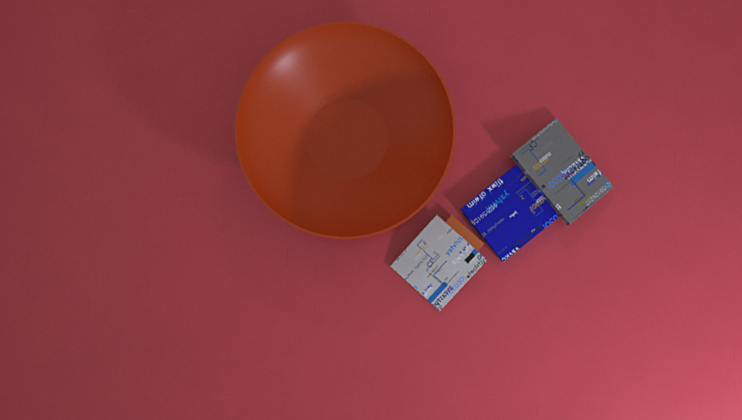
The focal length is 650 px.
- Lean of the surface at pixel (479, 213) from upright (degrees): 90
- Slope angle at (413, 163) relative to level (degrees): 37
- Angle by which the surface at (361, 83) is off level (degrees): 34
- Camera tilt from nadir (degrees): 5
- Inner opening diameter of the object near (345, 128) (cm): 23.5
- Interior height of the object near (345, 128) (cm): 5.9
